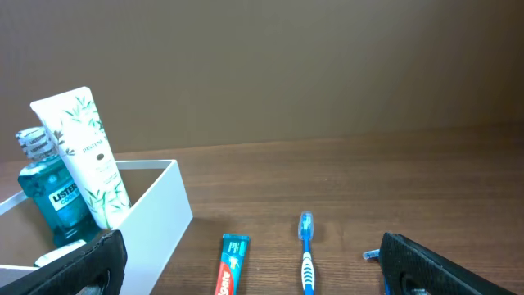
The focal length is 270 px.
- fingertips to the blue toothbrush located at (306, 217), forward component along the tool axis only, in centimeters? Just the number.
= 20.4
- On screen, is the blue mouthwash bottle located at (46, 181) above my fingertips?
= yes
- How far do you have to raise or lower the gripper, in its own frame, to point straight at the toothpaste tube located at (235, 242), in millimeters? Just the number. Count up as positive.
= -178
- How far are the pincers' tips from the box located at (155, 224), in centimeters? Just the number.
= 25.2
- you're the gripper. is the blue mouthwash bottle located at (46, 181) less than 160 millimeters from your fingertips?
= no
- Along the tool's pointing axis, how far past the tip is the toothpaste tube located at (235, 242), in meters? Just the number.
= 0.183
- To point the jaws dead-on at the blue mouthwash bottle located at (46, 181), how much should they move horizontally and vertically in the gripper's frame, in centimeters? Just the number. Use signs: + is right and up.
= [-25.7, -9.8]
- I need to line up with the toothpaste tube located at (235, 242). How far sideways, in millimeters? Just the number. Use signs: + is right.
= -32
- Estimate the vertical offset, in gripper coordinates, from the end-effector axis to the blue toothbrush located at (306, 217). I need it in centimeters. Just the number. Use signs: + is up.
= -15.5
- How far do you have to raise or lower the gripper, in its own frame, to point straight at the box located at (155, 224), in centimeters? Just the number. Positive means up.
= -13.9
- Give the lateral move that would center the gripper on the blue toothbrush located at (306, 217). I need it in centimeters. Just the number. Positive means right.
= +6.0
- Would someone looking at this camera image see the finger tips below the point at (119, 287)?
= no
